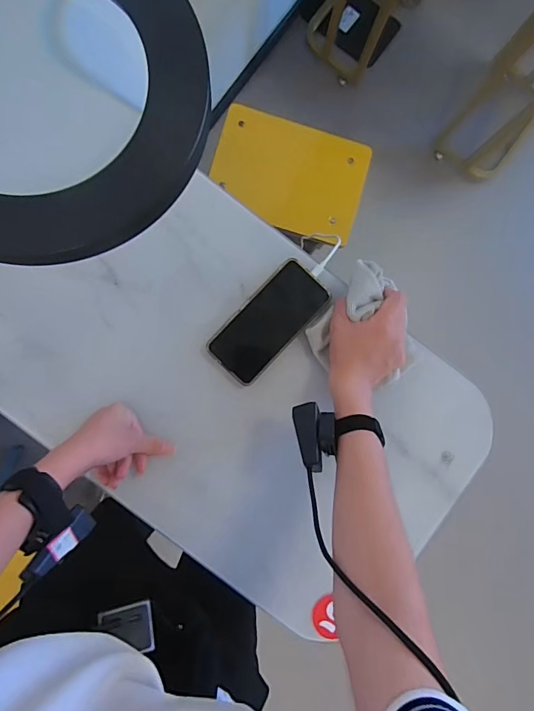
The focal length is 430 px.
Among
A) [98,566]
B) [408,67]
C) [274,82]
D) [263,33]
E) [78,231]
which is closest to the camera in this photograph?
[78,231]

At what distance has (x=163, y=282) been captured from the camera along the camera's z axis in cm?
56.7

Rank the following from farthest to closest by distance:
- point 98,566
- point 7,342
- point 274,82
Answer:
point 274,82 → point 98,566 → point 7,342

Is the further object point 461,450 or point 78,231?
point 461,450

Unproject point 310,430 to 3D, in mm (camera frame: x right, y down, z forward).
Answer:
(47, 81, 470)

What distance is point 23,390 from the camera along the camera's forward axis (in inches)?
22.01

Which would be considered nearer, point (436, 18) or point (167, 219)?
point (167, 219)

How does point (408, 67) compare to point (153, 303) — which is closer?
point (153, 303)

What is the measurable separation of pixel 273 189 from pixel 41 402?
727mm

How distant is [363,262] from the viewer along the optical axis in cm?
53.1

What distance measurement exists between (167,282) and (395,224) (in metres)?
1.592

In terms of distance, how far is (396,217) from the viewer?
187.8 centimetres

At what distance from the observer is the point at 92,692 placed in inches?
13.69

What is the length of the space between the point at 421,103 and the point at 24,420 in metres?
1.919

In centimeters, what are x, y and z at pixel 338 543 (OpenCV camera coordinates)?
(6.6, 17.3, 40.6)

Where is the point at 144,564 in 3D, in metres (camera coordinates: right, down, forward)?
(-0.178, 0.302, 0.636)

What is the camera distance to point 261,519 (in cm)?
57.3

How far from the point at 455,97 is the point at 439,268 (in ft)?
2.272

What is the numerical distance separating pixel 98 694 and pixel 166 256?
45.1cm

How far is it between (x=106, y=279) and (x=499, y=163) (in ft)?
4.837

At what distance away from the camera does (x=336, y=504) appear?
0.434m

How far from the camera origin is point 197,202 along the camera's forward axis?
1.832 ft

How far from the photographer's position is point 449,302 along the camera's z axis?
2.010 m
